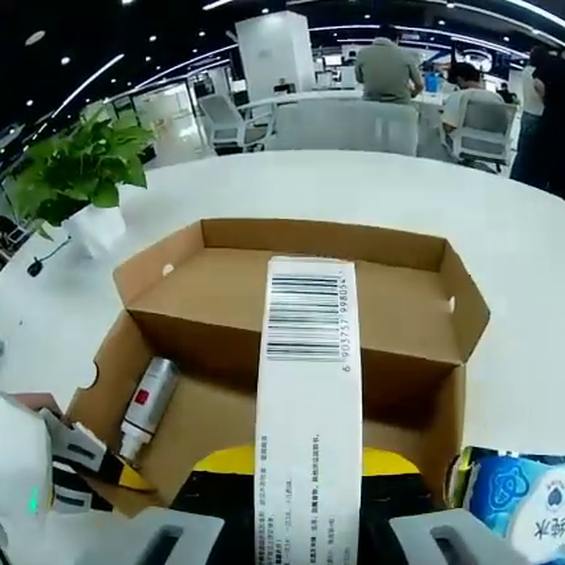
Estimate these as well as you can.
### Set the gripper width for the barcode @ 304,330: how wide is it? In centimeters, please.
2

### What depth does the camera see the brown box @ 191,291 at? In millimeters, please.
265

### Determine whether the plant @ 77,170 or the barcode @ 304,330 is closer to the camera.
barcode

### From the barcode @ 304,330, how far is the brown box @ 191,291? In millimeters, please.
209

